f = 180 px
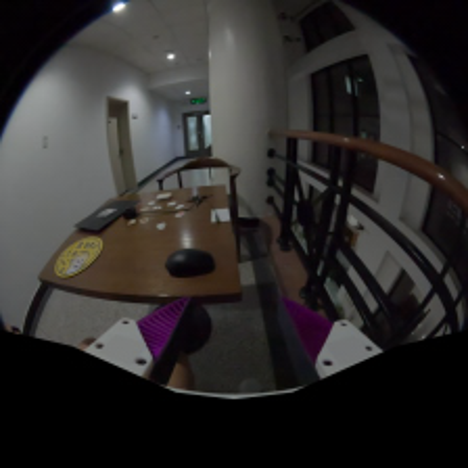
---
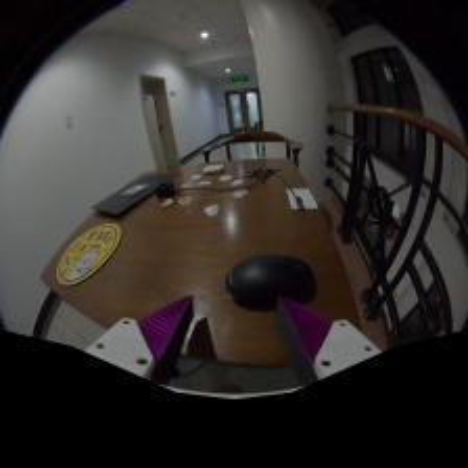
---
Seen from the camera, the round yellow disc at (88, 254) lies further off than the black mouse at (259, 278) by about 0.13 metres.
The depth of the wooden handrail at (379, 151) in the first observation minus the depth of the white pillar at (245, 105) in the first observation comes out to -1.04 metres.
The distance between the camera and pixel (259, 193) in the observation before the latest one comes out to 1.84 metres.
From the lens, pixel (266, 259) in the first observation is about 1.67 metres away.
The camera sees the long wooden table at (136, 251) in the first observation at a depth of 0.46 metres.
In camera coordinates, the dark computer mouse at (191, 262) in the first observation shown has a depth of 0.38 metres.
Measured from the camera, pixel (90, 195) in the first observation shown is 2.04 metres away.
